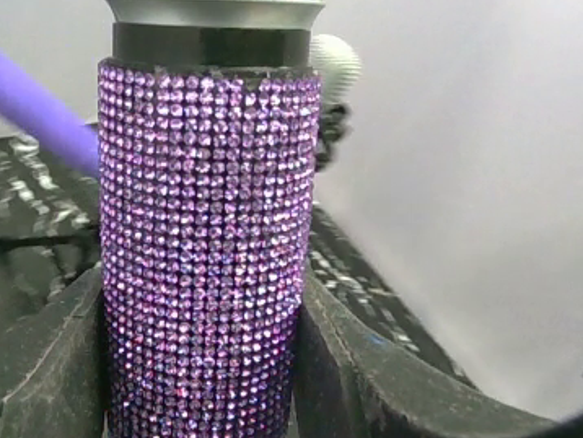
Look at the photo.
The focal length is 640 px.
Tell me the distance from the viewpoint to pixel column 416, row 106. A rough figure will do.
877 millimeters
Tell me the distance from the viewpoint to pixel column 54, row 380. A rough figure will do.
79 millimeters
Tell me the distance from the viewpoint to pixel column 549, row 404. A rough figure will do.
860 millimeters
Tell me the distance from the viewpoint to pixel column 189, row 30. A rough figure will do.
97 millimeters
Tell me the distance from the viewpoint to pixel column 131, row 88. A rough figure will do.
100 millimeters
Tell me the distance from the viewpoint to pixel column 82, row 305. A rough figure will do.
114 millimeters
